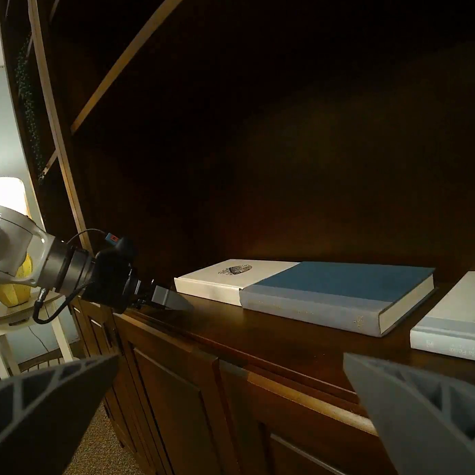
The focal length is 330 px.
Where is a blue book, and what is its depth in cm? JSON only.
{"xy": [353, 297], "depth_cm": 40.0}
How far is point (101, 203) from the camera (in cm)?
74.3
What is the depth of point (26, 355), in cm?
254.2
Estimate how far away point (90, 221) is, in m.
0.728
